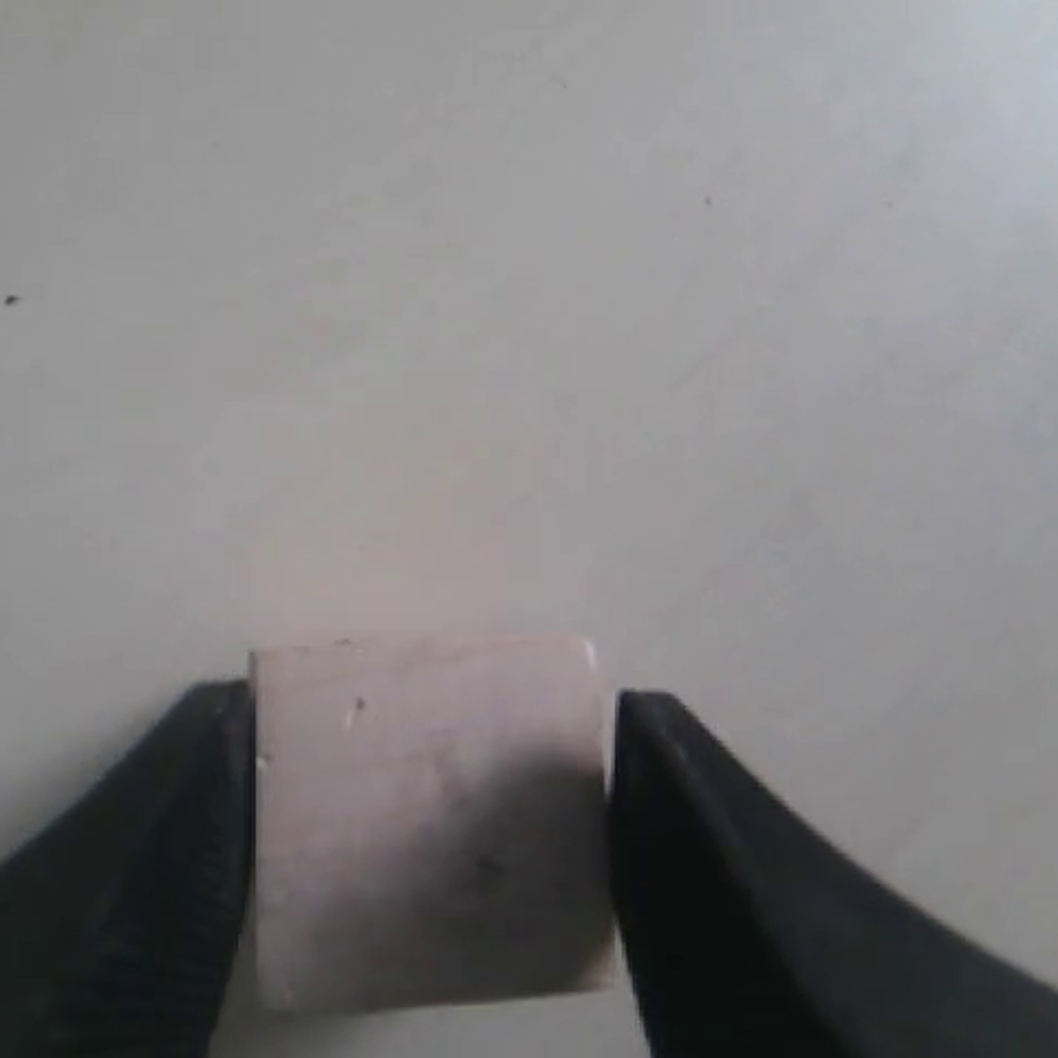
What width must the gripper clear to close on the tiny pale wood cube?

About 1.4 in.

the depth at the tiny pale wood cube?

About 4.1 in.

